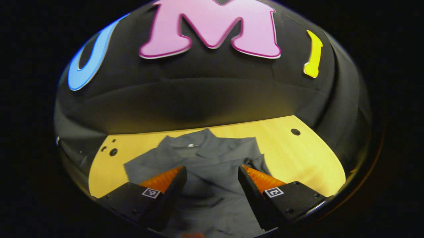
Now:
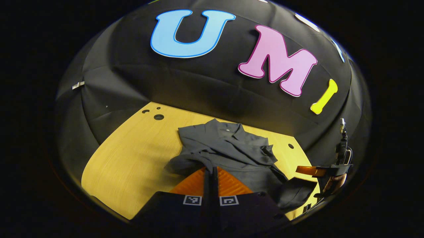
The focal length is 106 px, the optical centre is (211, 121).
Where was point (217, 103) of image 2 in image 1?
[156, 115]
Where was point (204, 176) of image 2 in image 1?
on the gripper
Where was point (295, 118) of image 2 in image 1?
[288, 93]
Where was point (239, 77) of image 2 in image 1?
[153, 65]
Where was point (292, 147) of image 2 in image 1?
[298, 132]
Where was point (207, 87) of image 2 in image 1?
[129, 101]
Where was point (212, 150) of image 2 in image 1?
hidden
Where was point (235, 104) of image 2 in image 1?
[178, 107]
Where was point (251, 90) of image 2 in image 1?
[184, 75]
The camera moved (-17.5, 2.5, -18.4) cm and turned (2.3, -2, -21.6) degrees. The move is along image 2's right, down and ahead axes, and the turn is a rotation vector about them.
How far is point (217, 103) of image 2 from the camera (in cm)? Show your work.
Same point in image 1: (156, 115)
Lens distortion: too large to triangulate
Depth by eye ≈ 49.9 cm
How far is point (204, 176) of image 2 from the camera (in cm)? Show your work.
Same point in image 1: it moves with the camera, so can't triangulate
Depth by eye ≈ 11.3 cm
